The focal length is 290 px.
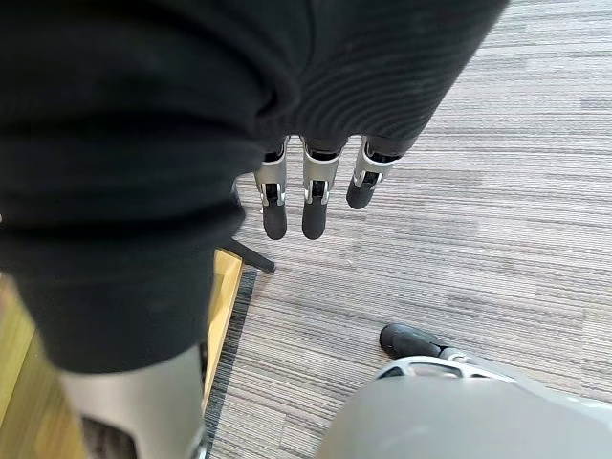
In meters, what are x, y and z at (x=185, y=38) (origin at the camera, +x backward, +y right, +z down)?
(-0.036, -0.014, -0.025)

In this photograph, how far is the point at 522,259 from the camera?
492 mm

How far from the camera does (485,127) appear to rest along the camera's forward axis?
575 millimetres

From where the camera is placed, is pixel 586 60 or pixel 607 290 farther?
pixel 586 60

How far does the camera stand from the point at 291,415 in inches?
21.56

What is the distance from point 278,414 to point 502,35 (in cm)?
91.5

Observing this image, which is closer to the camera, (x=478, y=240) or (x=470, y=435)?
(x=470, y=435)

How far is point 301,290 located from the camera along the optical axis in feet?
1.992

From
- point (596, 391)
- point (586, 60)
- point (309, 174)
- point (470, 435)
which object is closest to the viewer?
point (470, 435)

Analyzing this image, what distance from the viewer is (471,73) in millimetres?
615

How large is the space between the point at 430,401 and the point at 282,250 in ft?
1.769

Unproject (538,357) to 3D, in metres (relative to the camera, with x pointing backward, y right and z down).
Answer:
(-0.449, 0.379, 0.183)

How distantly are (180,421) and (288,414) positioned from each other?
0.568 m

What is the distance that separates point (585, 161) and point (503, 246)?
0.210 meters

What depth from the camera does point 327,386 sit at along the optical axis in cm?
54.0

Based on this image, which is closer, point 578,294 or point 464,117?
point 578,294

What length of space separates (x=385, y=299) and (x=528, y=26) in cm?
65.9

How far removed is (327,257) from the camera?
607mm

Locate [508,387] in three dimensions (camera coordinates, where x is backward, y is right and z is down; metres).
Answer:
(-0.132, 0.097, 0.068)

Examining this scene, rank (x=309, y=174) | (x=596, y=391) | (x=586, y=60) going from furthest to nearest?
1. (x=586, y=60)
2. (x=596, y=391)
3. (x=309, y=174)

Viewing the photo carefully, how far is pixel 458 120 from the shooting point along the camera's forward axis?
0.595m

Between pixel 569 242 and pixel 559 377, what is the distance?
21.7cm

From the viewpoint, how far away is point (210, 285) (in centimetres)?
6.5
